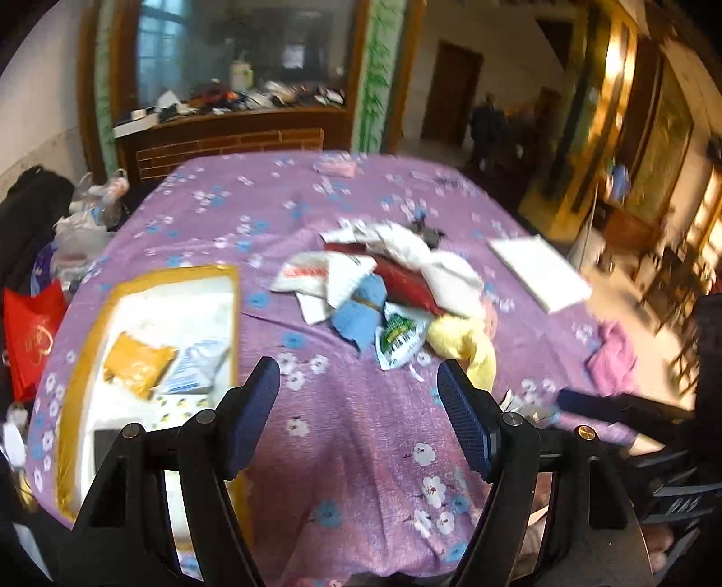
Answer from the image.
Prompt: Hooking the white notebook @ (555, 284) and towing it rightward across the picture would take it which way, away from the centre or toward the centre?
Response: away from the centre

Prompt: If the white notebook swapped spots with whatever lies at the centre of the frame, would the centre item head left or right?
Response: right

